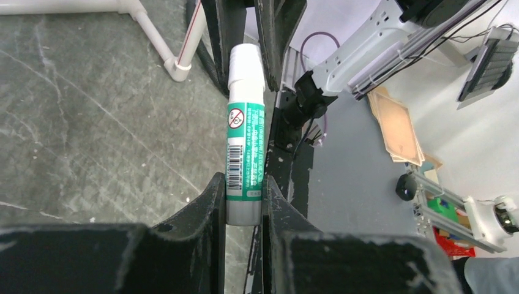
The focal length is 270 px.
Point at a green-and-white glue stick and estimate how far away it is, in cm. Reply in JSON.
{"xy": [245, 117], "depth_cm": 12.8}
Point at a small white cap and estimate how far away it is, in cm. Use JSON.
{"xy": [245, 65], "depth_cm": 13.2}
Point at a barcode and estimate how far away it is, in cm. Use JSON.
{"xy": [235, 149], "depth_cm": 12.7}
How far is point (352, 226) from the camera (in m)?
0.62
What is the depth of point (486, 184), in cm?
147.7
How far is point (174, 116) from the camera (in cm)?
51.8
